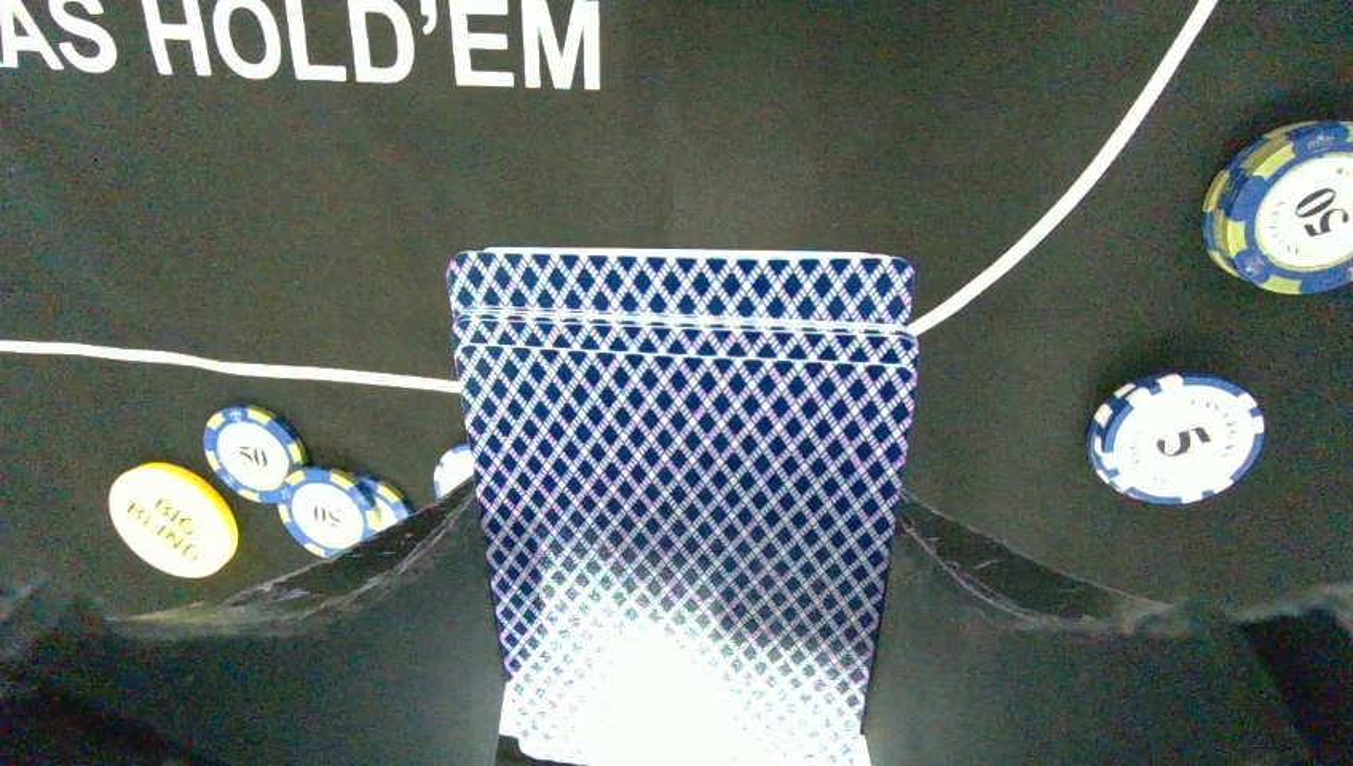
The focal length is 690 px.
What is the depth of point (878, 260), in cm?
8.9
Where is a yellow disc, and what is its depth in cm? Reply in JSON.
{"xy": [171, 514], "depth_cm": 26.6}
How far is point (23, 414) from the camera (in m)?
0.264
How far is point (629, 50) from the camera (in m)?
0.183
